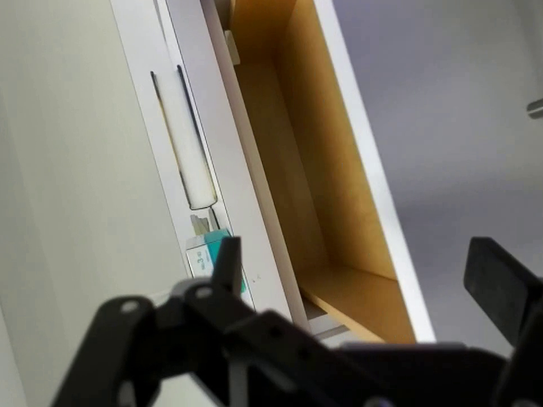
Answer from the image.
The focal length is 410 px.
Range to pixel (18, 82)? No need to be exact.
38 inches
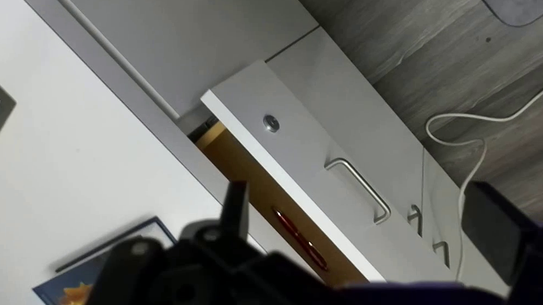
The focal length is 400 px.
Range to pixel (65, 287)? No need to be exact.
22 inches
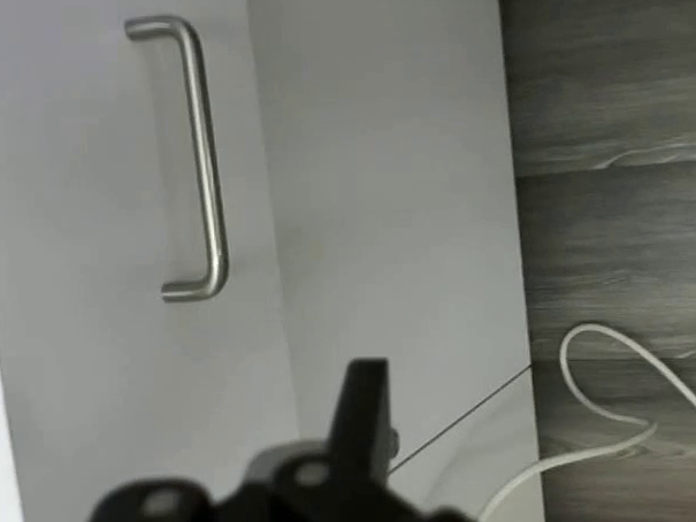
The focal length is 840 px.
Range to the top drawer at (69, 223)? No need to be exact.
12 inches
